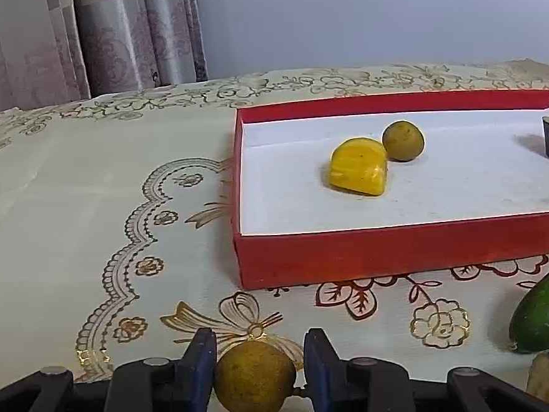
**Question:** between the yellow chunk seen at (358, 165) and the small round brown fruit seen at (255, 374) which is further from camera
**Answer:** the yellow chunk

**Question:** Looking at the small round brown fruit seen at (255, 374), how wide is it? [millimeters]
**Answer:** 23 millimeters

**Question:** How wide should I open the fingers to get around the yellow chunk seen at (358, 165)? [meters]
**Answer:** 0.038 meters

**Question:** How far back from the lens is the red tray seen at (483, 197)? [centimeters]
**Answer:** 29.3 centimeters

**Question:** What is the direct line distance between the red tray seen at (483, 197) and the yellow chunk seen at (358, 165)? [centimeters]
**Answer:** 9.1 centimeters

